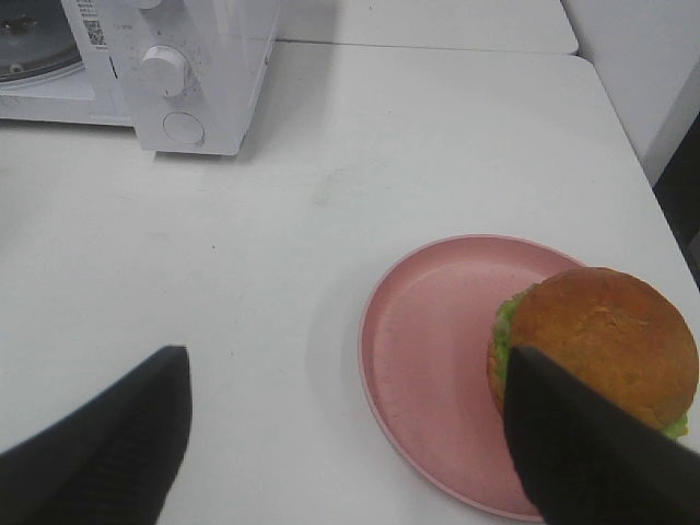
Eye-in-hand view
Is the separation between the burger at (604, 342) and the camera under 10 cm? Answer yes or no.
no

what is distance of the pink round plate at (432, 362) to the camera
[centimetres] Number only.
38.9

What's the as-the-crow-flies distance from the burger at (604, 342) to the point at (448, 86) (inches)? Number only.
17.0

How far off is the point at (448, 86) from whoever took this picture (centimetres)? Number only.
63.9

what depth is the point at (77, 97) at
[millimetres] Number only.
487

